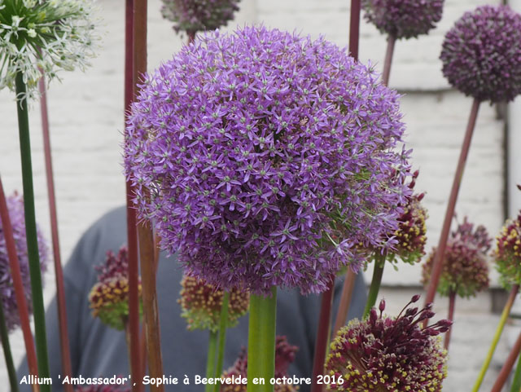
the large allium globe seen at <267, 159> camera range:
57 centimeters
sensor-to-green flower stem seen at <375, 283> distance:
68 centimeters
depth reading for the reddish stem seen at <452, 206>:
77 centimeters
